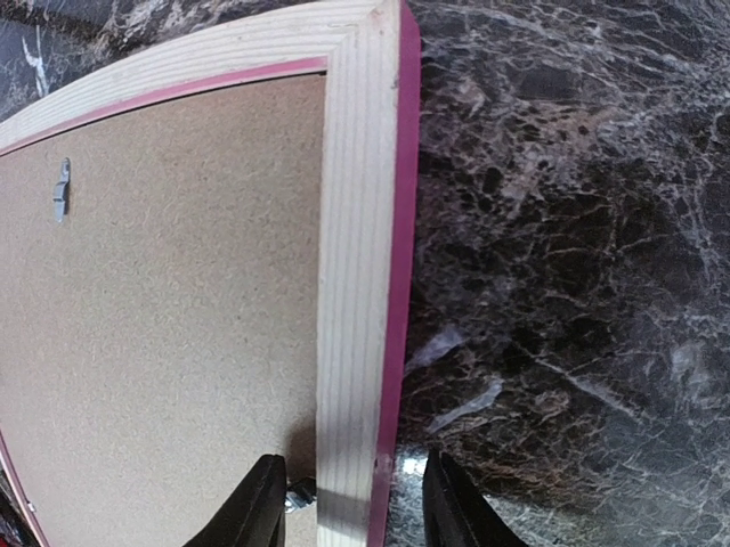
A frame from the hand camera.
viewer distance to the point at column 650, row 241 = 7 centimeters
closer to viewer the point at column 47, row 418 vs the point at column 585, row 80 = The point at column 585, row 80
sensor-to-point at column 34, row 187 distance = 13 centimeters
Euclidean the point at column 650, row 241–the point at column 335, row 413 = 8 centimeters
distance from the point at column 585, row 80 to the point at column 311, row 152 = 6 centimeters
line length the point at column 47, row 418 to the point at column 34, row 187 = 12 centimeters
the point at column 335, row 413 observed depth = 8 centimeters
